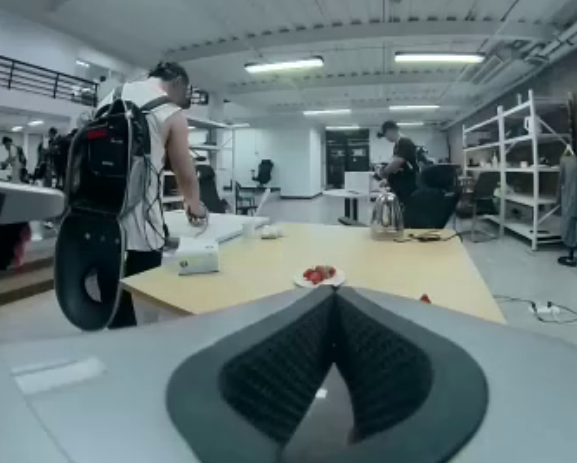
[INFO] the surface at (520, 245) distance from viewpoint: 8.6 ft
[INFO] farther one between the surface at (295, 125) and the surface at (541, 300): the surface at (295, 125)
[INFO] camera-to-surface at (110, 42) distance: 9.3 ft
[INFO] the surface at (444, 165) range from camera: 3.9 ft
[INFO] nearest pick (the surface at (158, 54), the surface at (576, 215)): the surface at (576, 215)
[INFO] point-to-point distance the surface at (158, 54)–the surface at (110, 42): 2.5 ft
